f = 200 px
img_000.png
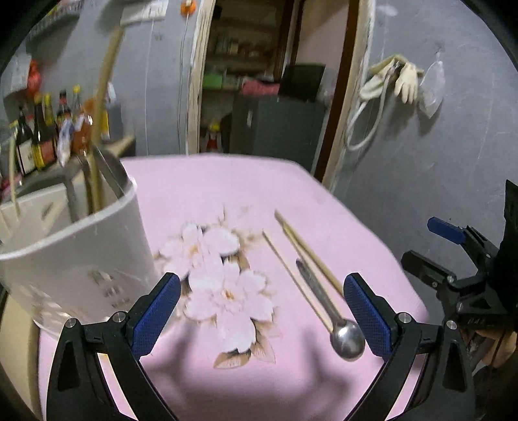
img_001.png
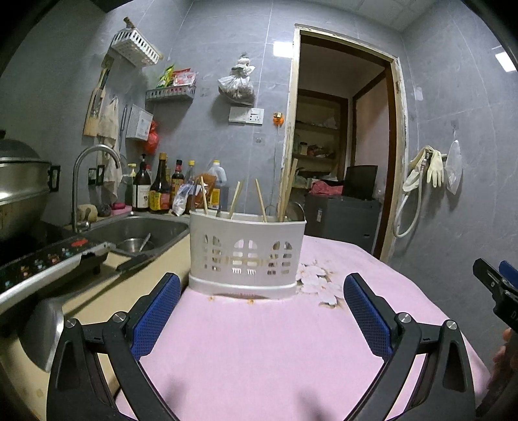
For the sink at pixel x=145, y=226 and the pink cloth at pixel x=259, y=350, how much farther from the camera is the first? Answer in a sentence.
Along the optical axis, the sink at pixel x=145, y=226 is offset behind the pink cloth at pixel x=259, y=350 by 536 millimeters.
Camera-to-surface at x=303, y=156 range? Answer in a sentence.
The camera sees the surface at x=303, y=156 at a depth of 2164 millimeters.
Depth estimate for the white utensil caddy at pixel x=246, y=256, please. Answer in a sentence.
In camera coordinates, the white utensil caddy at pixel x=246, y=256 has a depth of 289 millimeters.
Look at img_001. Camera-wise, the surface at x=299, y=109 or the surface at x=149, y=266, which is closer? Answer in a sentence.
Between the surface at x=299, y=109 and the surface at x=149, y=266, the lens is nearest to the surface at x=149, y=266.
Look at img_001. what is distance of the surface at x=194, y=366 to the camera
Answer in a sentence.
The camera sees the surface at x=194, y=366 at a depth of 151 millimeters.
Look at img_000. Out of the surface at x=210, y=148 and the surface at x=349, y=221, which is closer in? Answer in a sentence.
The nearer to the camera, of the surface at x=210, y=148 and the surface at x=349, y=221, is the surface at x=349, y=221.
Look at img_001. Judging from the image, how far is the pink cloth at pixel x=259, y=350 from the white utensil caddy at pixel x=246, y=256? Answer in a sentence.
The distance of the pink cloth at pixel x=259, y=350 from the white utensil caddy at pixel x=246, y=256 is about 138 millimeters.
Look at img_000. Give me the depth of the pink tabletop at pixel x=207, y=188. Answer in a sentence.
Looking through the camera, the pink tabletop at pixel x=207, y=188 is about 336 millimeters away.
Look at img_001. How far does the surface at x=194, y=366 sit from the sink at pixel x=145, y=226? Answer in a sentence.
The actual distance between the sink at pixel x=145, y=226 and the surface at x=194, y=366 is close to 713 millimeters.
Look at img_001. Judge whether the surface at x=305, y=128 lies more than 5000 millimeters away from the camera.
nope
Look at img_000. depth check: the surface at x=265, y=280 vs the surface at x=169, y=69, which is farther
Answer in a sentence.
Of the pair the surface at x=265, y=280 and the surface at x=169, y=69, the one farther out is the surface at x=169, y=69.
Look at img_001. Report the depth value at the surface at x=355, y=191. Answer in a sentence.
The camera is separated from the surface at x=355, y=191 by 1621 millimeters.
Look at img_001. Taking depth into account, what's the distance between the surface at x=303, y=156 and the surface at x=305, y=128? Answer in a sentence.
The estimated distance from the surface at x=305, y=128 to the surface at x=303, y=156 is 360 millimeters.
